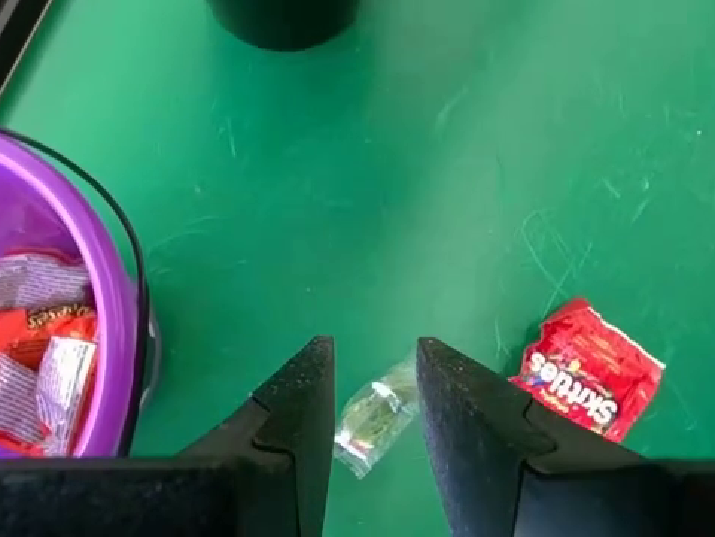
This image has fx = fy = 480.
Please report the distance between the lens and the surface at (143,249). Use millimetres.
287 millimetres

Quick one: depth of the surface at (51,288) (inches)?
9.6 inches

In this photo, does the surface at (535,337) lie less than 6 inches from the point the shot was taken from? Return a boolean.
False

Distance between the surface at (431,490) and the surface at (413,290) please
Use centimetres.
11.6 centimetres

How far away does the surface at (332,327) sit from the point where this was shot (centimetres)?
28.8 centimetres

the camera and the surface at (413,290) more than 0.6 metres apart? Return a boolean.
False

